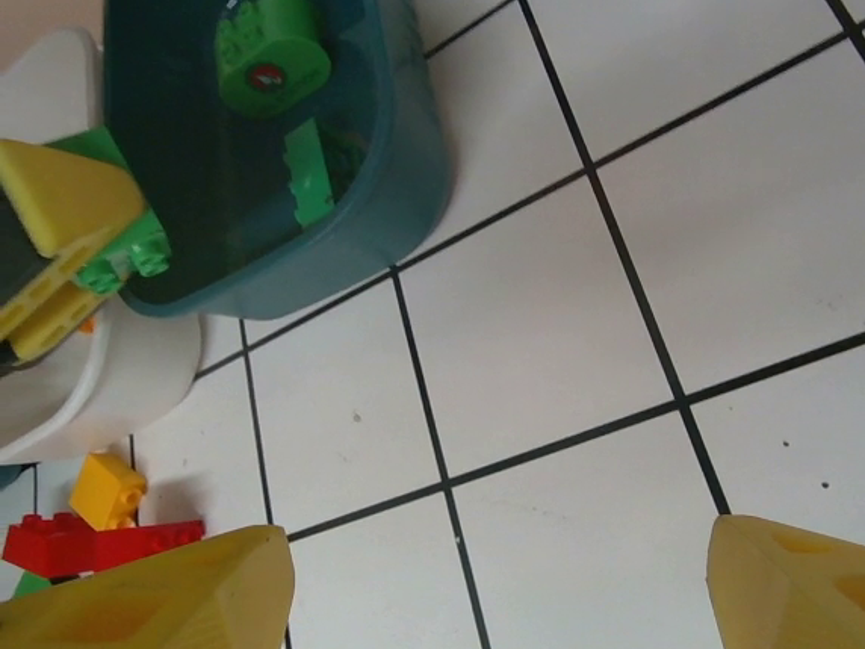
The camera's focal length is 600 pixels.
Query: For a person standing opposite the camera and facing it, which side of the red lego at (49, 546) is the green lego at (274, 62) on from their point of view, left or right?
A) right B) left
Result: B
Query: If the red lego at (49, 546) had to be moved to sit on the centre marker, should it go right or left?
A) left B) right
Result: B
Query: If only the left half of the picture were kept, would the yellow lego at (109, 492) be cropped out?
A) yes B) no
Result: B
Query: If this photo were printed and then turned round through a half circle, which side would the green lego at (274, 62) be on, left or right?
A) left B) right
Result: B
